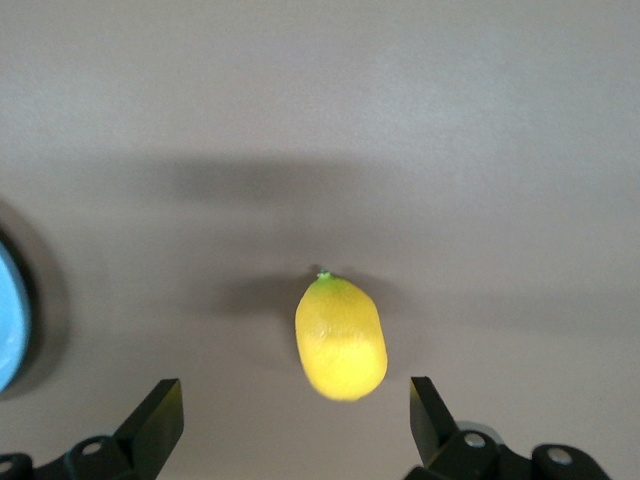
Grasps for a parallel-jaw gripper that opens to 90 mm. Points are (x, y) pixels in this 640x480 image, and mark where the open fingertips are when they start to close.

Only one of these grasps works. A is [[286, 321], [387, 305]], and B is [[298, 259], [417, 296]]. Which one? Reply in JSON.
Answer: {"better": "A", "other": "misses"}

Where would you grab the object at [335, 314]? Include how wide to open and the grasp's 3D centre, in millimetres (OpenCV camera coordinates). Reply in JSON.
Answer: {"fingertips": [[286, 343], [396, 321]], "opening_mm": 78, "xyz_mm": [13, 64, 270]}

